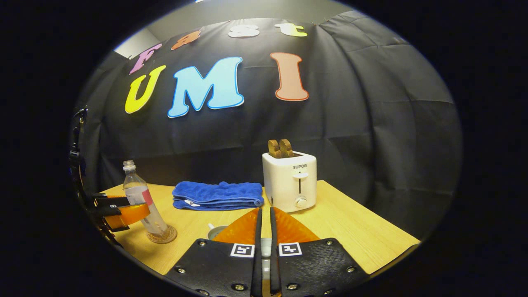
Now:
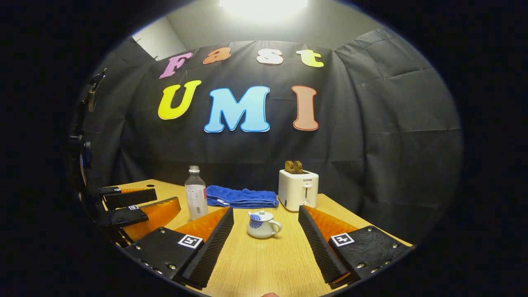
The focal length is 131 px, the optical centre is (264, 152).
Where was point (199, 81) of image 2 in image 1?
[164, 66]
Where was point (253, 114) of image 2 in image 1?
[223, 87]
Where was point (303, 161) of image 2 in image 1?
[293, 140]
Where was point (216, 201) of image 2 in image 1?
[184, 203]
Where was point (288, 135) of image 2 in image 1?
[270, 109]
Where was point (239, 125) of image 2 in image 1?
[205, 103]
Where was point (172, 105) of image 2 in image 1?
[137, 97]
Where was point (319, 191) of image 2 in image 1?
[318, 178]
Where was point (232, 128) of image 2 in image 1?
[197, 107]
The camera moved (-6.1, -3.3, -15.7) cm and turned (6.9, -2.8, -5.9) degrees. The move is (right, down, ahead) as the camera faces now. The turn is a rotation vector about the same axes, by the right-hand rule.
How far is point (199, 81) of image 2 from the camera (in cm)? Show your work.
Same point in image 1: (164, 66)
Lens distortion: too large to triangulate
Depth ~ 67.9 cm
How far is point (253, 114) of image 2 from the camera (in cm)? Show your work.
Same point in image 1: (223, 87)
Lens distortion: too large to triangulate
Depth ~ 67.6 cm
